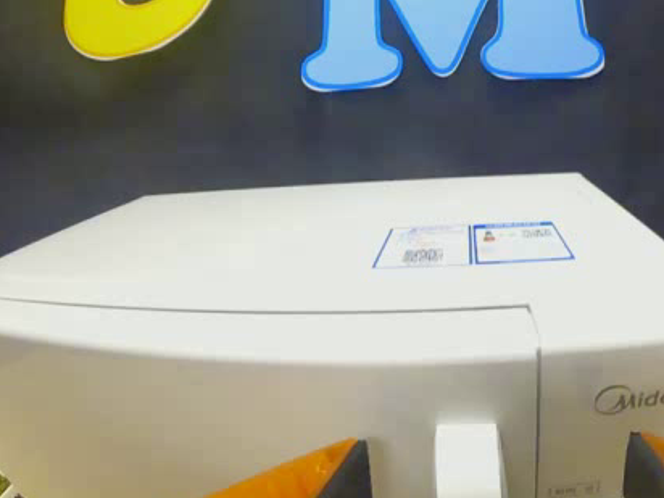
The segment joining the spot at [655, 340] and the microwave @ [326, 363] has a length of 9.5 cm.
From where the picture was taken, the microwave @ [326, 363] is about 15.1 cm away.
Comparing the spot at [497, 487] and the spot at [302, 258], the smaller distance from the camera belongs to the spot at [497, 487].
The range from the camera to the spot at [655, 340] is 12.5 cm.
The spot at [329, 121] appears at a camera distance of 59.6 cm.
